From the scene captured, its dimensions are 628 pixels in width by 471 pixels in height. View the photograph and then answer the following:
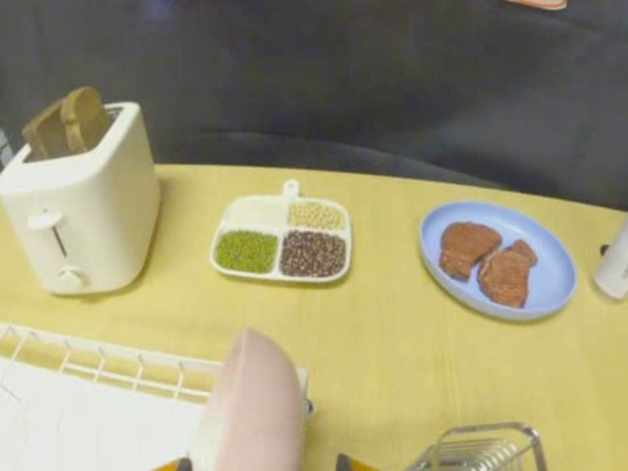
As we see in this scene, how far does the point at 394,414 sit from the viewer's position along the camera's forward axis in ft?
1.104

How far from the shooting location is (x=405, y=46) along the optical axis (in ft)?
2.064

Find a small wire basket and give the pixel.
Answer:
(485, 468)

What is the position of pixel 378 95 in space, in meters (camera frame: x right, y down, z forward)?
(0.109, -0.270, 0.695)

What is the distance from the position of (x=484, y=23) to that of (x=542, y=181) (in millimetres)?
331

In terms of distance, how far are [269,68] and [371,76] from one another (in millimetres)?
165

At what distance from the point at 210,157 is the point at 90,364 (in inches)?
21.66

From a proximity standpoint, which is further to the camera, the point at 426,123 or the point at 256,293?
the point at 426,123

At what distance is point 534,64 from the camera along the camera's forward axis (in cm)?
59.8

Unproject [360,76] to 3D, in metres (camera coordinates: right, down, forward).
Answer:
(0.080, -0.301, 0.676)

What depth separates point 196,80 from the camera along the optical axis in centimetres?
70.5

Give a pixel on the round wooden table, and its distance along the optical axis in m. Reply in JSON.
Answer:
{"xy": [612, 402], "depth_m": 0.343}

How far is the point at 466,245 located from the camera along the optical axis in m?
0.502

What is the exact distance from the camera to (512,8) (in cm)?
54.6

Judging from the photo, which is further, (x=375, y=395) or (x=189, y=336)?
(x=189, y=336)

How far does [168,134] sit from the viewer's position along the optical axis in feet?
2.564

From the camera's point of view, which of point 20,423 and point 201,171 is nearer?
point 20,423

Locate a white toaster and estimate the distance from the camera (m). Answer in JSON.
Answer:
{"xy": [83, 208], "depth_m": 0.385}

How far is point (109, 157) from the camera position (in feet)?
1.326

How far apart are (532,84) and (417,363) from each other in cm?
55.5
